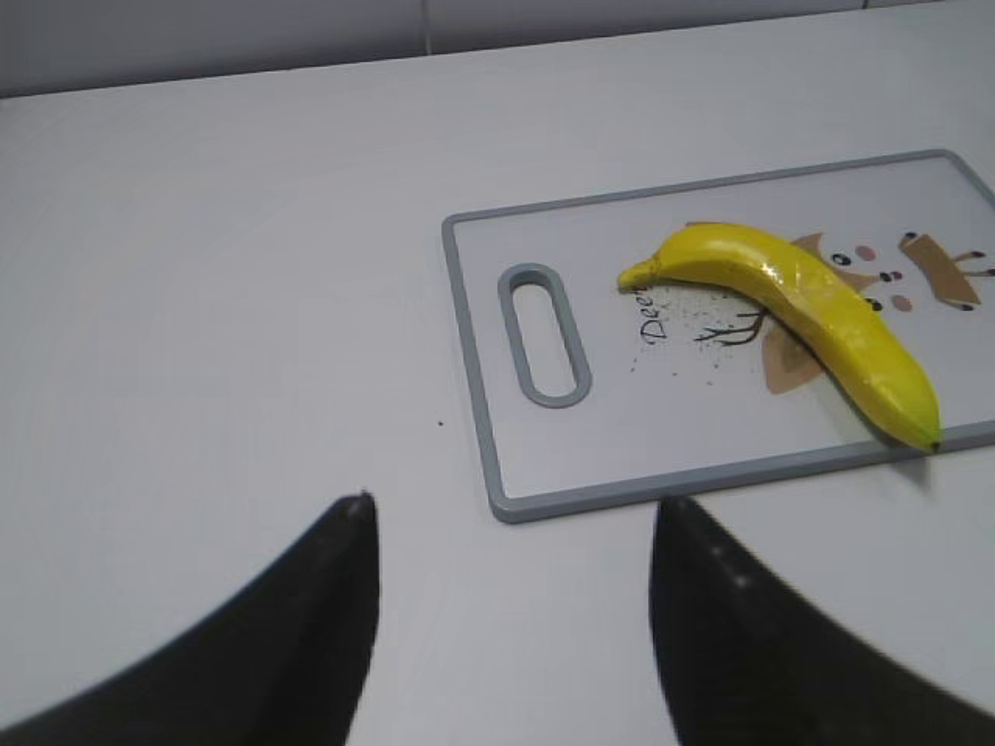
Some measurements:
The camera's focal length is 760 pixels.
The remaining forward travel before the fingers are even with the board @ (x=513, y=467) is 243 mm.
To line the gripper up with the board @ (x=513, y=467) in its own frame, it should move 2 mm to the right and 119 mm down.
